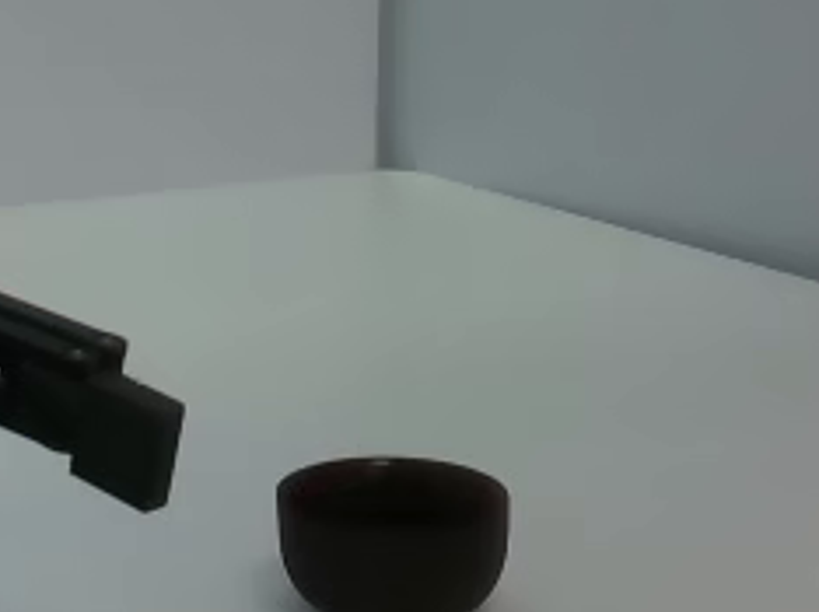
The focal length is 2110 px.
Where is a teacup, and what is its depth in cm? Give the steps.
Position in the image: (390, 543)
Endpoints: (281, 550), (505, 550)
Apparent size = 505 - 281 = 224 px
Actual size ≈ 4.8 cm
Distance = focal length × actual size / apparent size = 2110 × 4.8 / 224 = 45.2 cm
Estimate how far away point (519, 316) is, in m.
0.732
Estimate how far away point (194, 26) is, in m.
0.930
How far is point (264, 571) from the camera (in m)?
0.495
